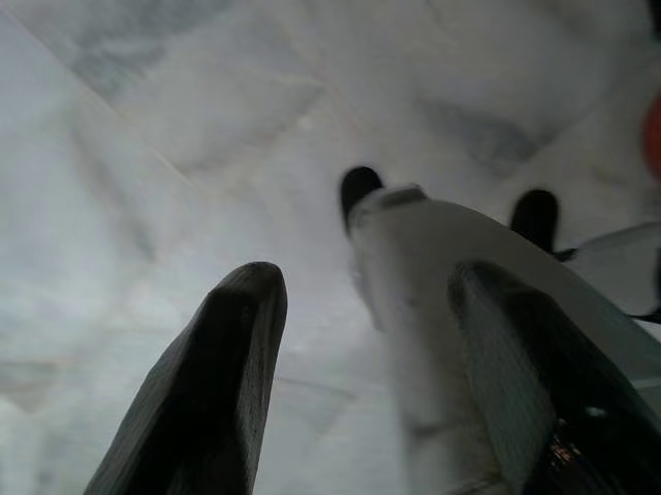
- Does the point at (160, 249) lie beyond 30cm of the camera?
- yes
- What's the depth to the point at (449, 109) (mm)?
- ~619mm
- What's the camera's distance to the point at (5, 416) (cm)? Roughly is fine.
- ~67cm
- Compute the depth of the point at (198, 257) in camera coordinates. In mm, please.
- ~637mm
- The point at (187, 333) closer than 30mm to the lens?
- no
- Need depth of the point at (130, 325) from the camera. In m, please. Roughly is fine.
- ~0.65m
